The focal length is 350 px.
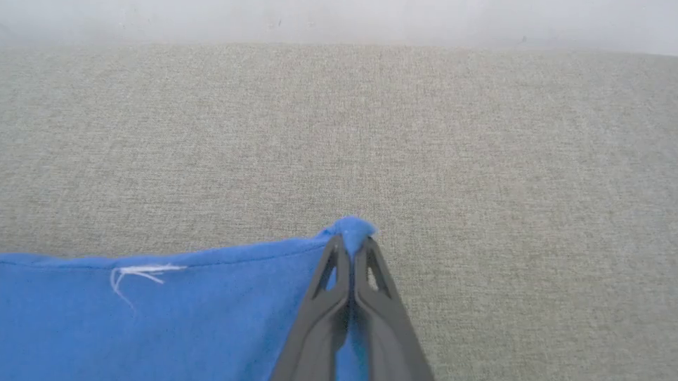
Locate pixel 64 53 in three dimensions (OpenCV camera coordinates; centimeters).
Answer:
(-21.3, -10.7, 27.3)

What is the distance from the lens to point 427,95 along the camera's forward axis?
23.8 cm

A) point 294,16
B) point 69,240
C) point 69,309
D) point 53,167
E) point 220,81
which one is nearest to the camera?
point 69,309

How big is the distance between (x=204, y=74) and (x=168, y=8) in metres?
0.194

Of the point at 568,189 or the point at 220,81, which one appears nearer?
the point at 568,189

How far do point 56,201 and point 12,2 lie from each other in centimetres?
34.2

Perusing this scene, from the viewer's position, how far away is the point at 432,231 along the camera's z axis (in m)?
0.182

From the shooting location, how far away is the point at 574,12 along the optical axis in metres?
0.356

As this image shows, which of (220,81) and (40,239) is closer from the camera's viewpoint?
(40,239)

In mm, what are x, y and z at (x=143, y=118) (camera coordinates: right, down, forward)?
(-126, -46, 228)

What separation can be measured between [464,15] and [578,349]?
13.41 inches

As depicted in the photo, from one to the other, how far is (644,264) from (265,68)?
264 mm

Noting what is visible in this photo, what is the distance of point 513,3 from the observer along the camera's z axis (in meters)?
0.353

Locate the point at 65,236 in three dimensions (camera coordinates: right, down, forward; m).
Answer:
(-0.144, 0.024, 0.184)

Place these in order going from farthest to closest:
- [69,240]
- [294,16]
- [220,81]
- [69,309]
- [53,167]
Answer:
[294,16] → [220,81] → [53,167] → [69,240] → [69,309]

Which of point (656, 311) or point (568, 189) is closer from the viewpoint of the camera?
point (656, 311)

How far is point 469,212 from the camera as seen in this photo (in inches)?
7.44

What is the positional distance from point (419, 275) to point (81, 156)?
0.210m

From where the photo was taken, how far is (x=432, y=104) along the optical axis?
23.3 cm

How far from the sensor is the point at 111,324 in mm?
141

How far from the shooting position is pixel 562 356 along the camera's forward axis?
0.151 m

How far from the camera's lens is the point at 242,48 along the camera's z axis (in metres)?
0.268

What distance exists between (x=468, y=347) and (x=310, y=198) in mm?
109
